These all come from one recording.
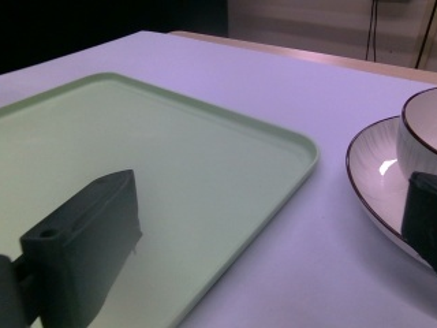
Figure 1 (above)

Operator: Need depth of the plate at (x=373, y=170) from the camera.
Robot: About 23.5 cm
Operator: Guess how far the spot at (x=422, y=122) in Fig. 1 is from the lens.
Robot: About 19.4 cm
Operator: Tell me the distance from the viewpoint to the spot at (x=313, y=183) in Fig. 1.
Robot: About 24.5 cm
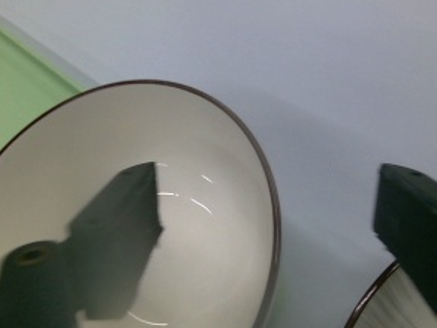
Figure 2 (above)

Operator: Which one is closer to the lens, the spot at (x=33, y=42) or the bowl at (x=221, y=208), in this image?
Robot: The bowl at (x=221, y=208)
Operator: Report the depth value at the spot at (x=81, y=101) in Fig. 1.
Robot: About 41.6 cm
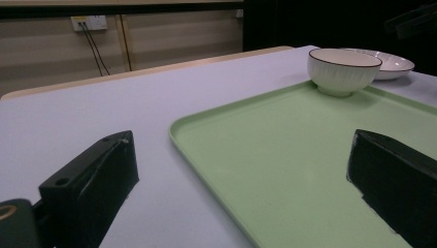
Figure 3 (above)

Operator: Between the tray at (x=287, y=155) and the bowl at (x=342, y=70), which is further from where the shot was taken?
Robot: The bowl
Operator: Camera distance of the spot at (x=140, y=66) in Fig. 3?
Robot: About 155.4 cm
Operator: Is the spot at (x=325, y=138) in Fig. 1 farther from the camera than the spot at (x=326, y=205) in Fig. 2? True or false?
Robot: True
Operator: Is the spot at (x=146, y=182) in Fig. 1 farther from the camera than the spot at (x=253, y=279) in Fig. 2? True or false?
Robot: True
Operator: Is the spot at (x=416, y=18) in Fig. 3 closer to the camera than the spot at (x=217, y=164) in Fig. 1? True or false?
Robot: False
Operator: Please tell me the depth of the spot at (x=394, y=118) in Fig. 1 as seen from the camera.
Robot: About 25.7 cm
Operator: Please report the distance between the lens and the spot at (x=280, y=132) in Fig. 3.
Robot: About 29.8 cm
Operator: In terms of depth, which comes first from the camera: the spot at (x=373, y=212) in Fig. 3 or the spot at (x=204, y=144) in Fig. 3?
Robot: The spot at (x=373, y=212) in Fig. 3
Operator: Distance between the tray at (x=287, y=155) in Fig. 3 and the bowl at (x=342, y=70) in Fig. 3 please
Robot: About 18.9 cm
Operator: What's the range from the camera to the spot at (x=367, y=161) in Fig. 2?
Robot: About 15.6 cm
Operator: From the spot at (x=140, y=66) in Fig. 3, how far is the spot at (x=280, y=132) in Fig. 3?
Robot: About 146.2 cm
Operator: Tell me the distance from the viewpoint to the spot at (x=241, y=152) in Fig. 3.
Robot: About 26.4 cm
